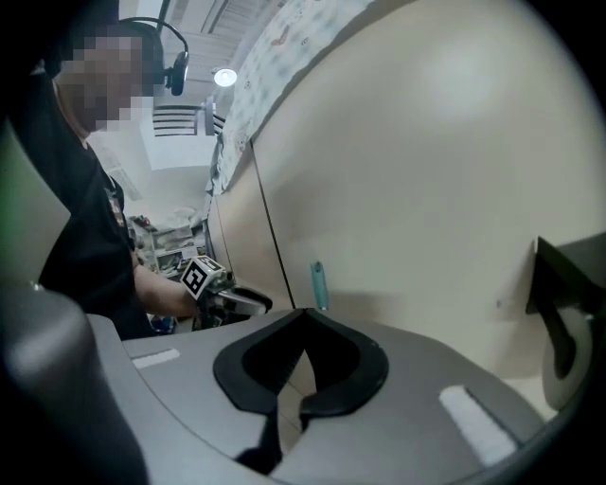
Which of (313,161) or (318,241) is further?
(318,241)

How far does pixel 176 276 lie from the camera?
203.4 cm

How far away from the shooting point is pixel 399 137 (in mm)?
130

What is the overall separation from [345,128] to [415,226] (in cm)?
16.8

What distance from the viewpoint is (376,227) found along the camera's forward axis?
0.18 m

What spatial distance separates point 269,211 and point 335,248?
0.23 metres

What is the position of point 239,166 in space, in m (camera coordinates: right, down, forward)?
(-0.271, -0.305, 0.528)

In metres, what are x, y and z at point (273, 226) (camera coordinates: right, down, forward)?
(-0.087, -0.036, 0.395)

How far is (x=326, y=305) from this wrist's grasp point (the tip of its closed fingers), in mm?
212

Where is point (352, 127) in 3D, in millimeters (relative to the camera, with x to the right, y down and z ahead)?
(69, -159, 166)

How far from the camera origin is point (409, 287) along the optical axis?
0.16 meters

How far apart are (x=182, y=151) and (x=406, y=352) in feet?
9.29

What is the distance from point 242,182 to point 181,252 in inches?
104.42

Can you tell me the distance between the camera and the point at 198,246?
2.39 metres

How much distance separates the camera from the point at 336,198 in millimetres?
221

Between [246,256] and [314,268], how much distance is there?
0.48m

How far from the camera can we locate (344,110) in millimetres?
165

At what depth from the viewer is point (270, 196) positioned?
1.210ft

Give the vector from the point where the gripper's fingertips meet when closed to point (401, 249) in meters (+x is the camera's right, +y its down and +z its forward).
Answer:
(0.132, -0.040, 0.058)

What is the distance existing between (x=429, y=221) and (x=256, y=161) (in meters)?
0.44

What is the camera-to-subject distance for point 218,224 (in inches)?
43.21

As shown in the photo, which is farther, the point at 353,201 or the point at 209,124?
the point at 209,124

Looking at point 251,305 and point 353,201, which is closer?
point 353,201

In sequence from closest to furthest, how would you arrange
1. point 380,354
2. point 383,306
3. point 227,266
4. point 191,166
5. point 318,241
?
point 380,354
point 383,306
point 318,241
point 227,266
point 191,166

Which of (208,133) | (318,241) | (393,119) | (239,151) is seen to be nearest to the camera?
(393,119)

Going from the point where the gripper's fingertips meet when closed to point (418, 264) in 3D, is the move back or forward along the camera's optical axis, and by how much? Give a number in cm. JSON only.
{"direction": "forward", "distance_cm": 4.3}

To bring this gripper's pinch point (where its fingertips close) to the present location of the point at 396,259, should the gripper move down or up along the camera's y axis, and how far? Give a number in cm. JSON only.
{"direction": "up", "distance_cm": 2.7}
